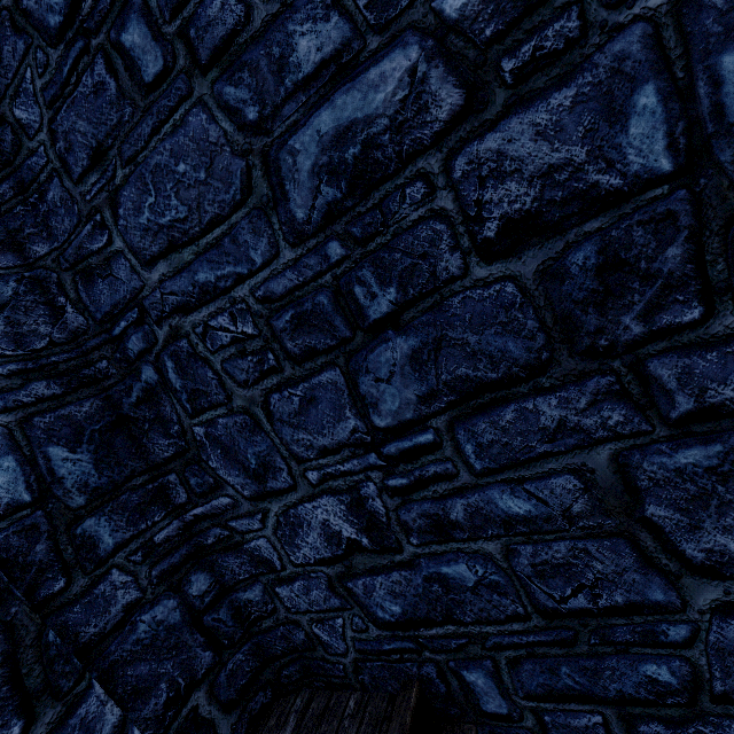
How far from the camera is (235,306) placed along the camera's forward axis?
253cm

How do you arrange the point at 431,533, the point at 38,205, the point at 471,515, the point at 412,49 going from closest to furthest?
the point at 412,49 < the point at 471,515 < the point at 431,533 < the point at 38,205

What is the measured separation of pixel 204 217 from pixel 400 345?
1547 millimetres

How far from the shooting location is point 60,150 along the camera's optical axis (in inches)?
106

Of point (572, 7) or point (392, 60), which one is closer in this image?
point (572, 7)

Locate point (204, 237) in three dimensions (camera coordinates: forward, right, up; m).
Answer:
(2.46, -1.09, 0.86)

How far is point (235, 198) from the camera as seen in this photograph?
7.50 ft

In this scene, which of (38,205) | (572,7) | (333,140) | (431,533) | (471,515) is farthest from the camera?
(38,205)

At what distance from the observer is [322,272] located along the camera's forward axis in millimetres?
2213

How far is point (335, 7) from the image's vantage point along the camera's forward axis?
179 centimetres

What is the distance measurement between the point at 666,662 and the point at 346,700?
226 cm

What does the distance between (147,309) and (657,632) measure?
3965mm

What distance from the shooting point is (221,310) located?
2.58 metres

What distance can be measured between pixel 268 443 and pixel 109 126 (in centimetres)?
243

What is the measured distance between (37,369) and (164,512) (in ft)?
5.02

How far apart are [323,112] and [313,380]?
1.53m

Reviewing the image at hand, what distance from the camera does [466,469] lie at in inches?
88.3

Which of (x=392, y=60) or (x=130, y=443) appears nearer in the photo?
(x=392, y=60)

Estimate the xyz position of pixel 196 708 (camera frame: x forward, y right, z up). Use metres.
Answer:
(2.93, -1.36, -2.73)

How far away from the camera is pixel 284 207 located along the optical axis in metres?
2.18

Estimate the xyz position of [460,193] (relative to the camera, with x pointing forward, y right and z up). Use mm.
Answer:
(1820, 464, 862)

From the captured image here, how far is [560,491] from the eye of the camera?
2.07 metres

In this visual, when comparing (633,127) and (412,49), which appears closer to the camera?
(633,127)
